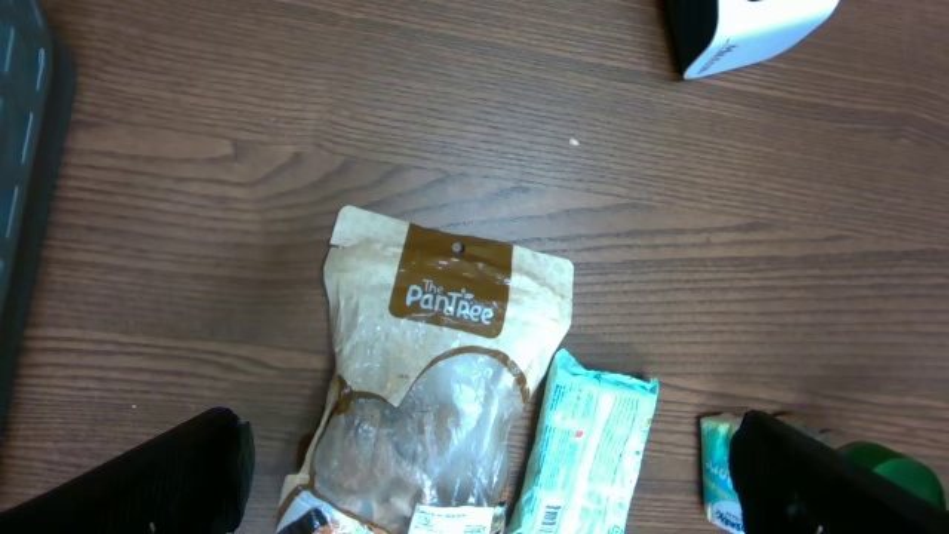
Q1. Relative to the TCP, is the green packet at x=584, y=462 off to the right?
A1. Yes.

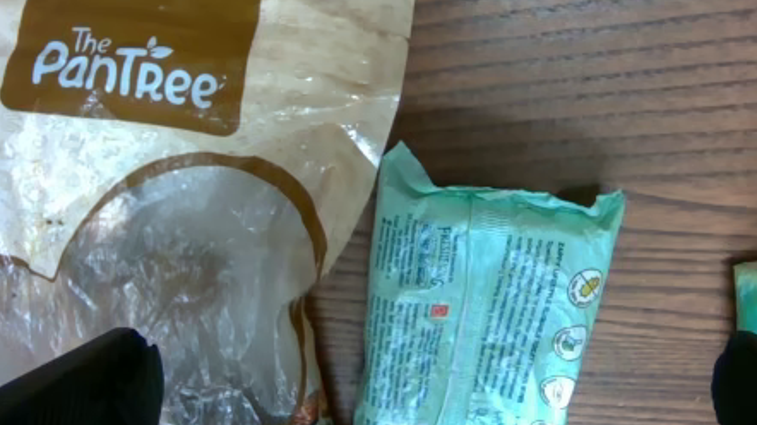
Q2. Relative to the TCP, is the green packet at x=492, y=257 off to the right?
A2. Yes.

